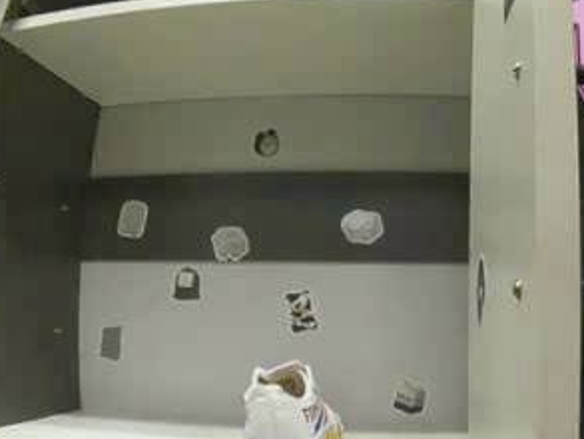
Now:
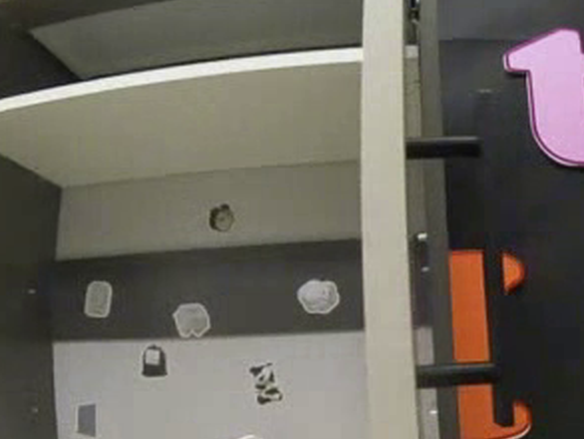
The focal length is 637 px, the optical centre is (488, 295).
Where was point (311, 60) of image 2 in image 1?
out of view
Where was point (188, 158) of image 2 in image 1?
[240, 84]
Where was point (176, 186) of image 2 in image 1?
[222, 109]
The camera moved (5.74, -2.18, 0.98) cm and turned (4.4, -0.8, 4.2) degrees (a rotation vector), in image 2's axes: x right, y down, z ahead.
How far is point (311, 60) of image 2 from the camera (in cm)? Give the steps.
Match in image 1: out of view, so can't triangulate
Depth by eye ≈ 48.2 cm
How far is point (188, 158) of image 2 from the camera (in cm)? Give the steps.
Match in image 1: (240, 84)
Lens distortion: too large to triangulate
Depth by eye ≈ 67.4 cm
